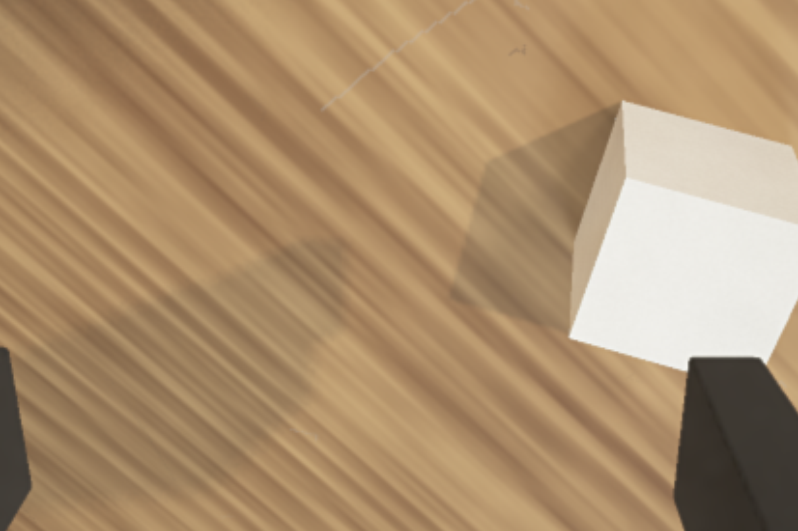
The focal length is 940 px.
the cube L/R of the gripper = right
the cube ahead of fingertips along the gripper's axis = 5 cm
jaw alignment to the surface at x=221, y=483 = left by 5 cm, down by 10 cm
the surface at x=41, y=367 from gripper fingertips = 16 cm
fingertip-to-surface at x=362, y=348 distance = 11 cm
